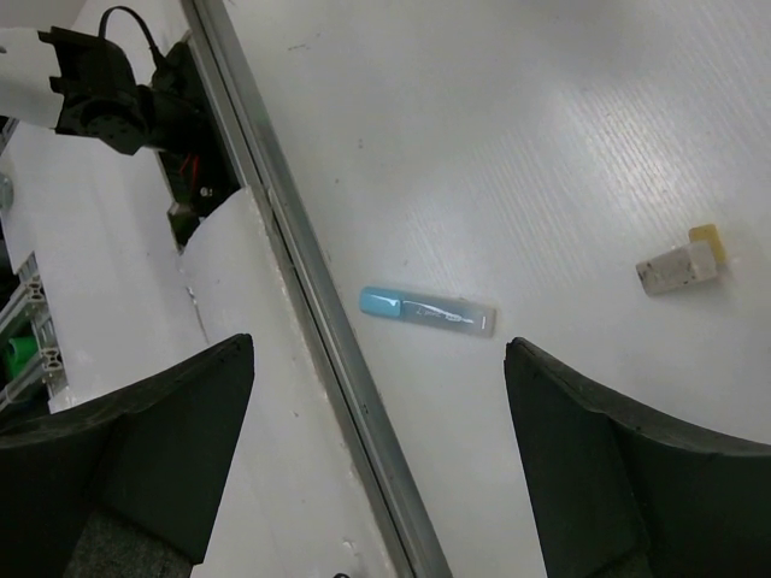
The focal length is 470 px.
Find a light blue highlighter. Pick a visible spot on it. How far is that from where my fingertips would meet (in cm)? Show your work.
Where the fingertips would meet: pixel (377, 346), depth ≈ 14.9 cm
Light blue highlighter: pixel (459, 316), depth ≈ 35.7 cm
Ahead = object depth − fingertip depth = 35.7 − 14.9 = 20.8 cm
Right of the fingertips ≈ 5.4 cm
Down from the fingertips ≈ 0.4 cm
Distance = √(ahead² + right² + down²) = √(20.8² + 5.4² + 0.4²) = 21.5 cm
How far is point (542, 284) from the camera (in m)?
0.33
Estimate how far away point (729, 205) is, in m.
0.27
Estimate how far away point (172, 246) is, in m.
0.57
